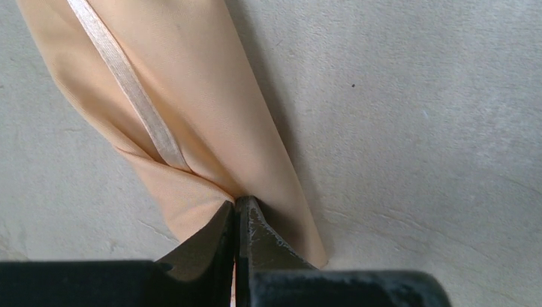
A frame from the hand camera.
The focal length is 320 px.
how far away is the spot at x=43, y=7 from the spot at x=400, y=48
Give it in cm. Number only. 15.1
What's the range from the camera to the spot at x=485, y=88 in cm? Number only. 11.6
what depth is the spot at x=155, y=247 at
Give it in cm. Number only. 18.4
